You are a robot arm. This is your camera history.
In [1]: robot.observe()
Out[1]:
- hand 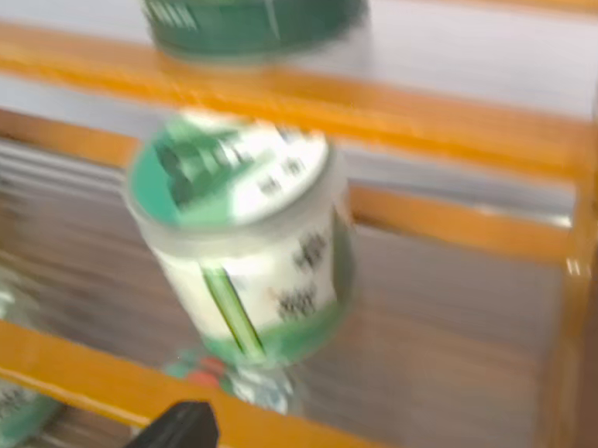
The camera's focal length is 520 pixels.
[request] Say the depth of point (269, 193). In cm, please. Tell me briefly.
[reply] Somewhere near 20.6 centimetres.
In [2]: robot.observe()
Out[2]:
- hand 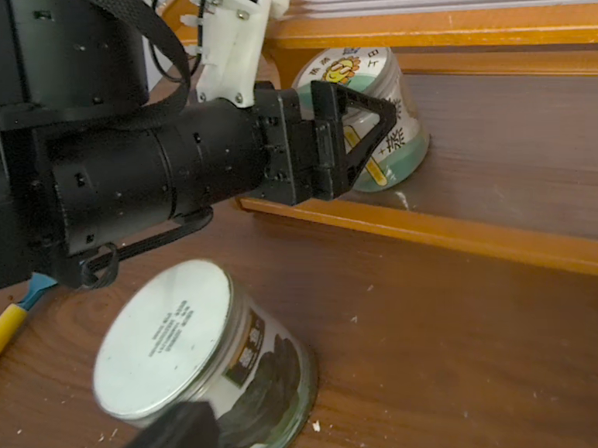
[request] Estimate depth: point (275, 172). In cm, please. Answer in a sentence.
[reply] It's 32.7 centimetres away.
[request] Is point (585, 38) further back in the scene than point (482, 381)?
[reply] No
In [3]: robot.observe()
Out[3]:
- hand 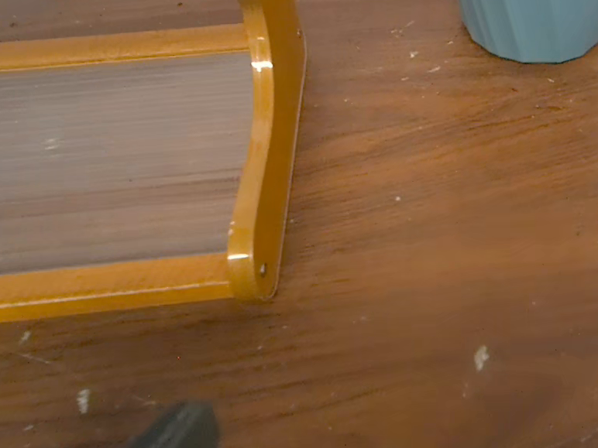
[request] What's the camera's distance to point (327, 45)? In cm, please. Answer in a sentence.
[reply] Its depth is about 37.5 centimetres.
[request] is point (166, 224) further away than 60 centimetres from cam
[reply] No
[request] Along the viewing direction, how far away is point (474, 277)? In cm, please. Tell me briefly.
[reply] Roughly 25.0 centimetres from the viewpoint.
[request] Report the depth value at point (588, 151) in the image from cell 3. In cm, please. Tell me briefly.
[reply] Estimated at 27.7 centimetres.
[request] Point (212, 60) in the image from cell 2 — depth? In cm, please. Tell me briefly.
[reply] Looks like 32.7 centimetres.
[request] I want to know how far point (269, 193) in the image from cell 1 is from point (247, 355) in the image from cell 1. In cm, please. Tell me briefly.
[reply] About 7.8 centimetres apart.
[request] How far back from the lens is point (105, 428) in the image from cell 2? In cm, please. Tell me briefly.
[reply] Depth: 45.7 centimetres.
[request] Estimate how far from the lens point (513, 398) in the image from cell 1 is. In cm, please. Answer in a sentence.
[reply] It's 22.3 centimetres away.
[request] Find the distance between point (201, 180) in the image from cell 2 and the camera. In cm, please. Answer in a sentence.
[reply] I'd estimate 29.9 centimetres.
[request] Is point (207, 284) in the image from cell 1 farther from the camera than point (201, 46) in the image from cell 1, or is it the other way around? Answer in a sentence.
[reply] The more distant is point (207, 284) in the image from cell 1.
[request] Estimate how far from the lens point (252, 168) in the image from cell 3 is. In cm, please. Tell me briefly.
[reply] Around 26.6 centimetres.
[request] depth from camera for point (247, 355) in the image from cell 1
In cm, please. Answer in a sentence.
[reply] The depth is 25.1 centimetres.
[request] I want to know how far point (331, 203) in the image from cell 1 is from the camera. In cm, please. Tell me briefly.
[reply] Approximately 21.9 centimetres.
